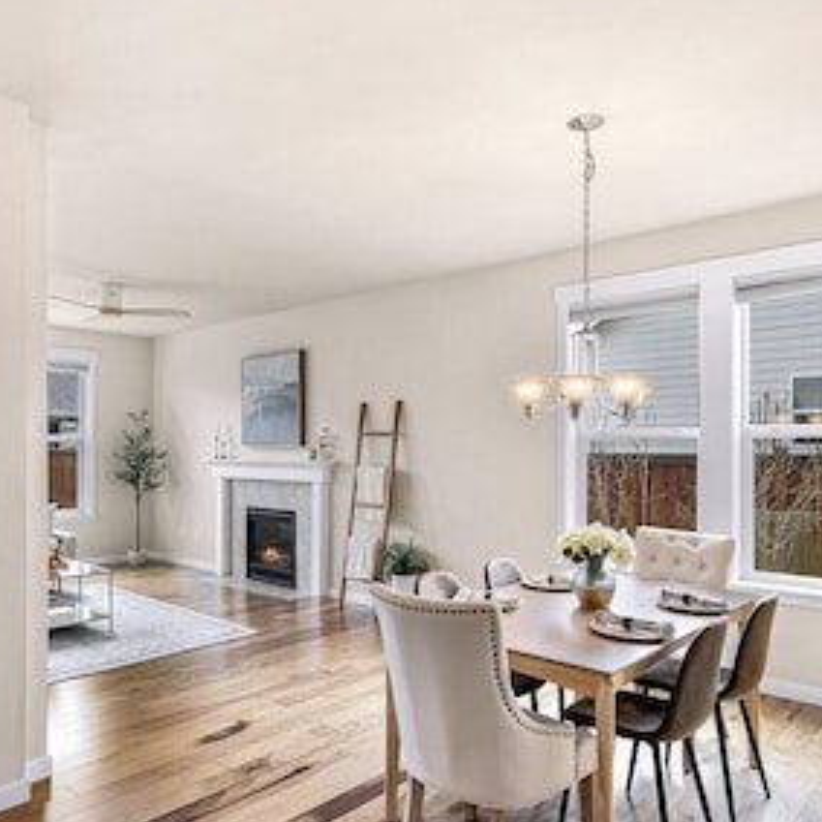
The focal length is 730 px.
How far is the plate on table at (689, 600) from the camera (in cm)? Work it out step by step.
Edge pixels: (659, 597), (729, 611)
True size ≈ 27.8 cm
Apparent size = √((729 − 659)² + (611 − 597)²) = 71 px
Distance from the camera = focal length × true size / apparent size = 730 × 27.8 / 71 = 285.8 cm
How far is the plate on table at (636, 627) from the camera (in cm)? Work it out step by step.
Edge pixels: (588, 621), (672, 636)
True size ≈ 28.4 cm
Apparent size = √((672 − 588)² + (636 − 621)²) = 85 px
Distance from the camera = focal length × true size / apparent size = 730 × 28.4 / 85 = 243.9 cm
